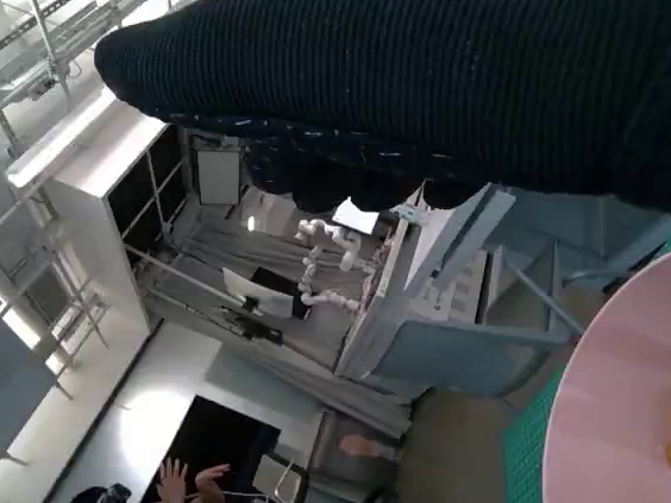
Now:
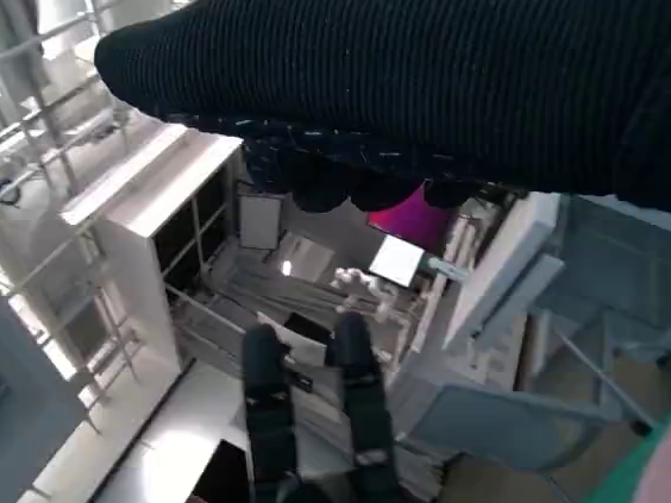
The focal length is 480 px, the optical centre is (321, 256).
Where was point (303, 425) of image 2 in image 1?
[276, 375]
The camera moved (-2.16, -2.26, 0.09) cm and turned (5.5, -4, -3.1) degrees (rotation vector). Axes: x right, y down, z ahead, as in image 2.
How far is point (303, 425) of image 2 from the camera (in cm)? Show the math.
Same point in image 1: (276, 375)
Lens distortion: small
Without the rotation = (276, 375) rotated by (-5.5, 4, 3.1) degrees = (301, 423)
Parallax in x = 301 - 303 = -2 px, too small to triangulate
Depth by eye ≈ 420.1 cm
